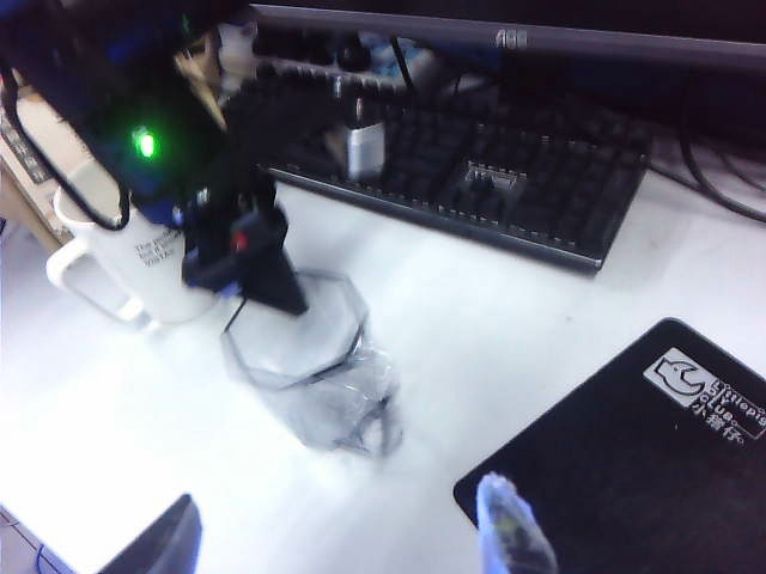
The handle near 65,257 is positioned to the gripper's left.
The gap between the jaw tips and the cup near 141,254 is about 13 in.
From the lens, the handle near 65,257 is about 15 in away.
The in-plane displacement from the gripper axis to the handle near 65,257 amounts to 9 in to the left and 4 in down.
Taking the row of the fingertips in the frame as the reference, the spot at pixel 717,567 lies below it.
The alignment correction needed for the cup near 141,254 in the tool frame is 7 in to the left and 4 in down.
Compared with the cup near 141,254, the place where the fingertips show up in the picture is lower.
